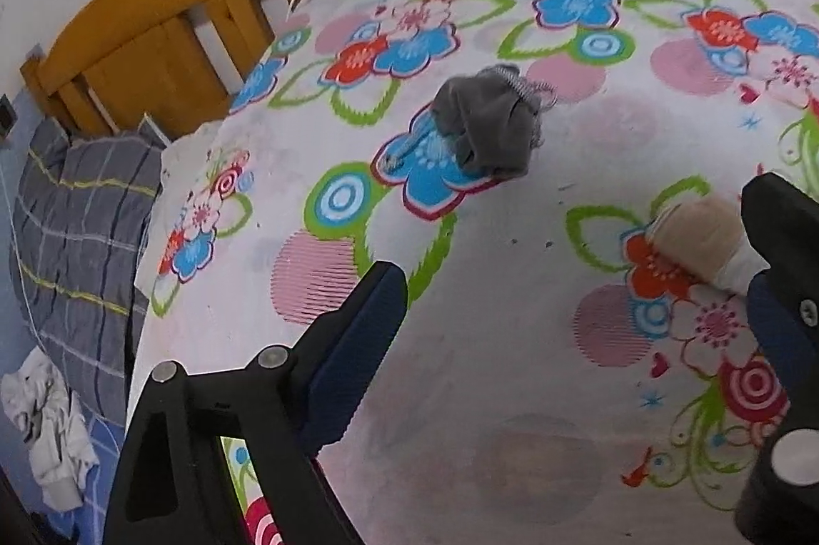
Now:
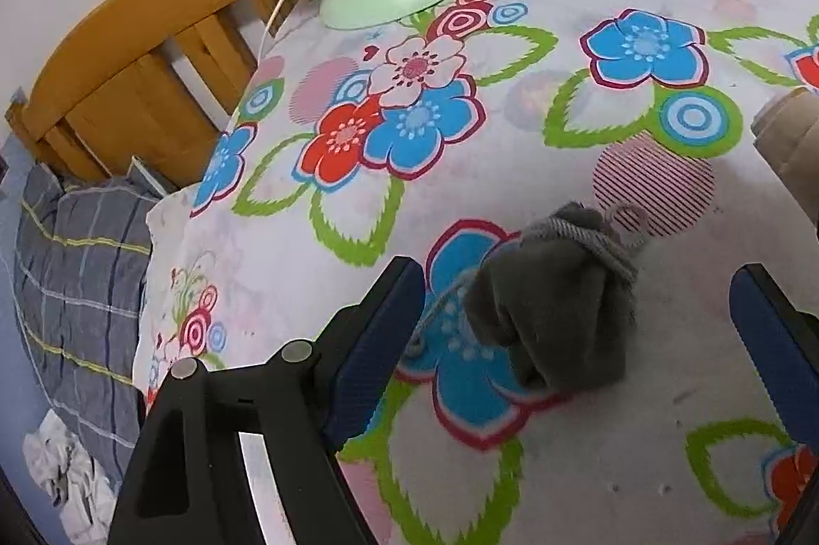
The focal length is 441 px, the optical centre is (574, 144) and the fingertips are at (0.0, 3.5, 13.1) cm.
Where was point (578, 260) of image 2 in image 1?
[501, 84]
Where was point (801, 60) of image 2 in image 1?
[692, 16]
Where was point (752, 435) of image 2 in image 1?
[613, 217]
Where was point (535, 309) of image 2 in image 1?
[472, 101]
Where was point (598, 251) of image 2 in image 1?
[514, 84]
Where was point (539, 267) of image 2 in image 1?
[477, 82]
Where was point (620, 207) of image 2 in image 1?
[539, 85]
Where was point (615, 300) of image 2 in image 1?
[523, 115]
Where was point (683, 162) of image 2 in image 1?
[587, 68]
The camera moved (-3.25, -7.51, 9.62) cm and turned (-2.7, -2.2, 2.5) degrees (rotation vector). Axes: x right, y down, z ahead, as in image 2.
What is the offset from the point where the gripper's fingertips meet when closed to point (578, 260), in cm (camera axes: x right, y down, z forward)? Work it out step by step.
In image 1: (501, 84)
Lens distortion: small
Without the rotation = (501, 84) rotated by (2.7, 2.2, -2.5) degrees = (515, 66)
Disparity in y = 66 - 260 = -194 px
Pixels from centre = 66 - 144 = -78 px
Depth = (focal length * move down - pixels from centre * move ahead) / disparity = (441 * (-7.51) - (-78) * 9.62) / (-194) = (-3311.91 - (-750.36)) / (-194) = -2561.55 / (-194) = 13.2 cm
Right of the camera = (x - centre x) * depth / focal length = (578 - 574) * 13.2 / 441 = 0.1 cm
Down from the camera = (y - centre y) * depth / focal length = (260 - 144) * 13.2 / 441 = 3.5 cm
From the fingertips = (right, down, depth) - fingertips = (0.1, 3.5, 13.2) - (0.0, 3.5, 13.1) = (0.1, 0.0, 0.1) cm
Would the fingertips close on that exact spot? yes
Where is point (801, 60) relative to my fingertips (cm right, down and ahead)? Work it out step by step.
In image 1: (692, 16)
Lens distortion: too large to triangulate
Depth by eye ≈ 23.7 cm
Right of the camera ≈ 13.7 cm
Down from the camera ≈ -5.1 cm
From the fingertips = (right, down, depth) - fingertips = (13.7, -5.1, 23.7) - (0.0, 3.5, 13.1) = (13.7, -8.6, 10.6) cm
Would the fingertips close on that exact spot? no
